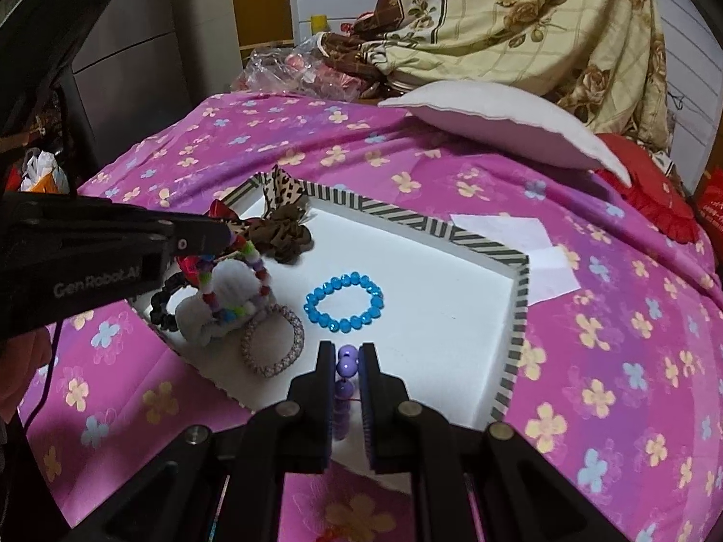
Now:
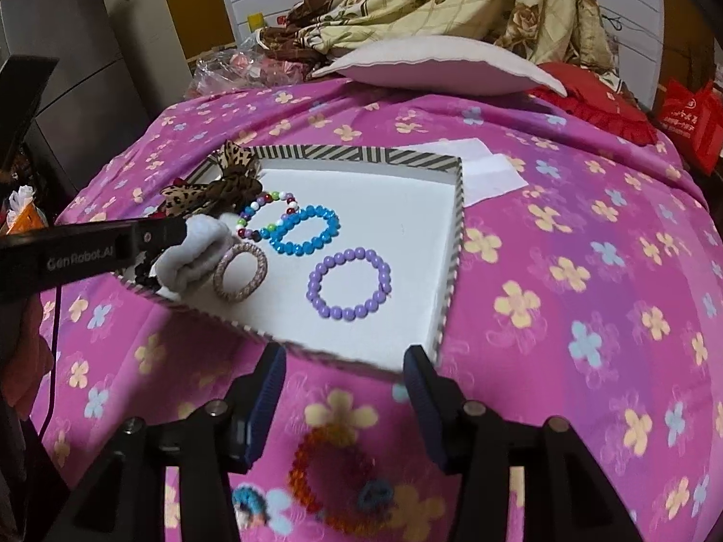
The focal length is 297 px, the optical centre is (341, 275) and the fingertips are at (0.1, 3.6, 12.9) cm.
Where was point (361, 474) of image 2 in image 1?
out of view
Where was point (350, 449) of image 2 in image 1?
out of view
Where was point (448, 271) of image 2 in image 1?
[499, 384]
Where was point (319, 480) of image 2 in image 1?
out of view
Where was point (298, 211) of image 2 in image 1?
[342, 276]
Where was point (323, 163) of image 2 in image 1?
[379, 221]
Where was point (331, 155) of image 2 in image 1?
[391, 216]
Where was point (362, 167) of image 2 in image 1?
[421, 237]
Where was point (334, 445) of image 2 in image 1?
out of view
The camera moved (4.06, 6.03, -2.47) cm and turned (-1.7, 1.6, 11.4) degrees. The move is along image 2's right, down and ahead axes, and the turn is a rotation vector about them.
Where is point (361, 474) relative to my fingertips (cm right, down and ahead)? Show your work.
Match in image 1: out of view, so can't triangulate
Depth by eye ≈ 15.2 cm
Right of the camera ≈ 1.2 cm
Down from the camera ≈ 12.2 cm
From the fingertips = (right, down, depth) - fingertips = (1.2, 12.2, 15.2) - (0.1, 3.6, 12.9) = (1.1, 8.6, 2.3) cm
Would the fingertips close on that exact spot? no
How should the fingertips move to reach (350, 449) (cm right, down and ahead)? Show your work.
Match in image 1: out of view, so can't triangulate
Depth by eye ≈ 16.3 cm
Right of the camera ≈ 0.6 cm
Down from the camera ≈ 10.9 cm
From the fingertips = (right, down, depth) - fingertips = (0.6, 10.9, 16.3) - (0.1, 3.6, 12.9) = (0.5, 7.3, 3.4) cm
Would the fingertips close on that exact spot? no
